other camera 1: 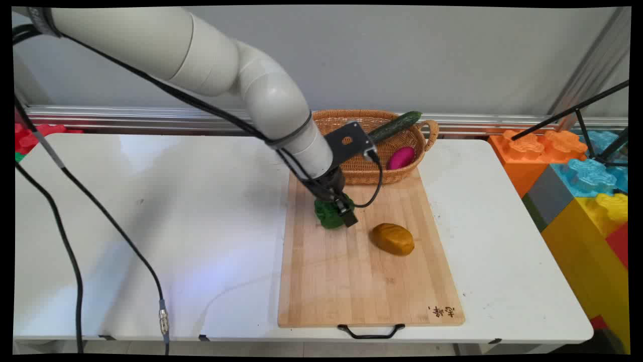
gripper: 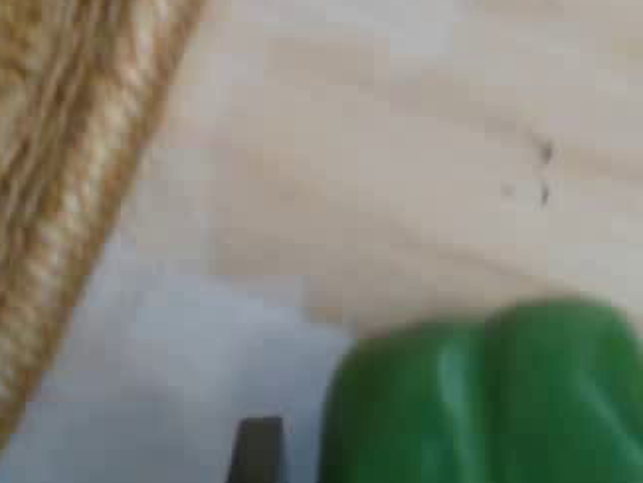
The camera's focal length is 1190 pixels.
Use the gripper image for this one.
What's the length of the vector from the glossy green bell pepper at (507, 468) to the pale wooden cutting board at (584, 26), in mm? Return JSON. {"answer_mm": 94}
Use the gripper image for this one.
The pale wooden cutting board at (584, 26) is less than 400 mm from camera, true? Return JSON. {"answer": true}
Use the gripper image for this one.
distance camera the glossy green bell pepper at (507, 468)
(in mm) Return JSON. {"answer_mm": 201}
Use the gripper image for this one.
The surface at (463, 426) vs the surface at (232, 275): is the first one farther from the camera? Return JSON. {"answer": false}
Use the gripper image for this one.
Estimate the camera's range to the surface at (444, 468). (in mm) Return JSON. {"answer_mm": 202}
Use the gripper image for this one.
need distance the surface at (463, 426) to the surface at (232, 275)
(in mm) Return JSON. {"answer_mm": 63}
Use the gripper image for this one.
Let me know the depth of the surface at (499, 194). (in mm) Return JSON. {"answer_mm": 240}
